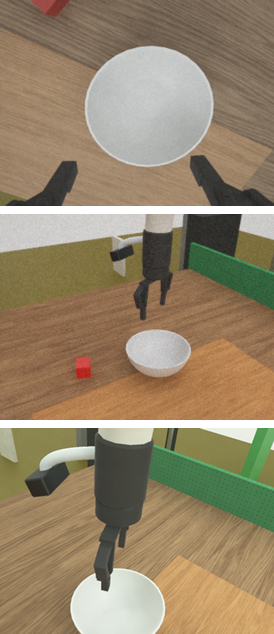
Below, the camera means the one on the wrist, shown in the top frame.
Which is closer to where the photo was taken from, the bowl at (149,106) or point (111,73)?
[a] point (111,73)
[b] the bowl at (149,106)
a
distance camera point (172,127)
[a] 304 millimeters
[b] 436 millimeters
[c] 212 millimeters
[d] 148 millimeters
a
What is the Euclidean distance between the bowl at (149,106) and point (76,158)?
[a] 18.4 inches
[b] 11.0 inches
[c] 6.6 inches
c
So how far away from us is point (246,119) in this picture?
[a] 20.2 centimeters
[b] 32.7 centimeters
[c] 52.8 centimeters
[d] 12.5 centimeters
b
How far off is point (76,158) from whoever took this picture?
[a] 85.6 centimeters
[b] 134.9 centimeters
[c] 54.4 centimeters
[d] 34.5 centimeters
d
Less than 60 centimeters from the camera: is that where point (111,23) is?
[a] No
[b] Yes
b
